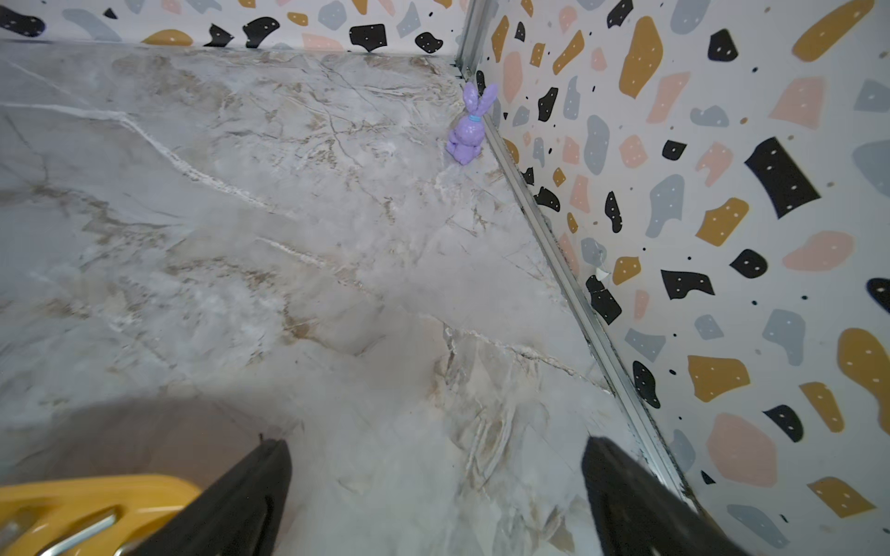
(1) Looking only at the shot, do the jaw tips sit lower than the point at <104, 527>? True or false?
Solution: False
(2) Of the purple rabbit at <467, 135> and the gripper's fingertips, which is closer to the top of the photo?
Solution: The purple rabbit at <467, 135>
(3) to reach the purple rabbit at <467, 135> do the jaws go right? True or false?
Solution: True
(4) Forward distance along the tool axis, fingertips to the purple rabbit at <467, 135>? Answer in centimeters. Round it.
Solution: 34 cm
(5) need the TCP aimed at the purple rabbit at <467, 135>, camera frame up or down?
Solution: Up
